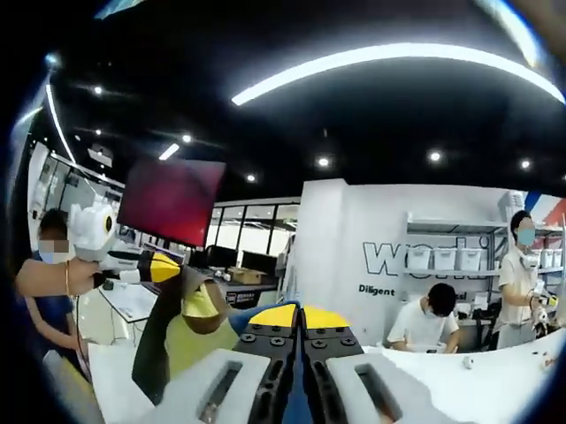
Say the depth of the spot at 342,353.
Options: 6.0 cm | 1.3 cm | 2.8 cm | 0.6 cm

6.0 cm

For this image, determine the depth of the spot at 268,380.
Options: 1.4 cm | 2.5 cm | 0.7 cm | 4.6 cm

4.6 cm

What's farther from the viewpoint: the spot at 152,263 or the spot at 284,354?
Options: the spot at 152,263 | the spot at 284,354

the spot at 152,263

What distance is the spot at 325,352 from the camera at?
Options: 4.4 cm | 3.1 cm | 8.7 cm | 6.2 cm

6.2 cm

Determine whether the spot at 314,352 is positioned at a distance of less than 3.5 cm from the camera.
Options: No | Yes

No

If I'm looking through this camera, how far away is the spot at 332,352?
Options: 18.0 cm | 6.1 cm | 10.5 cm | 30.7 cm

6.1 cm

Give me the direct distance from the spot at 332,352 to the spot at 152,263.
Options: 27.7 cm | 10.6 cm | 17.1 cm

27.7 cm

